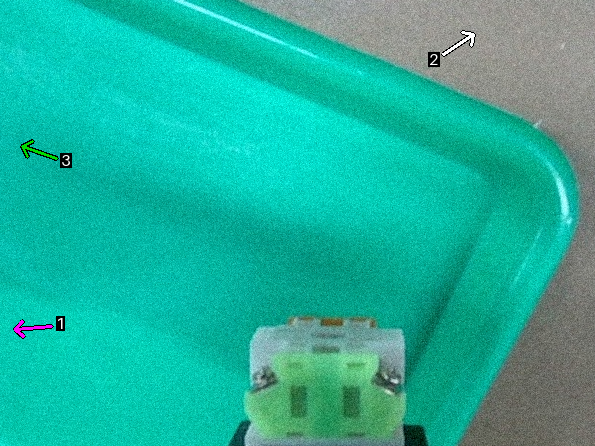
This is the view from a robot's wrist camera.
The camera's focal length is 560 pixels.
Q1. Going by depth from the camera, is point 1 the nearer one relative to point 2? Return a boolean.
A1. false

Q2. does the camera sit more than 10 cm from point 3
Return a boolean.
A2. true

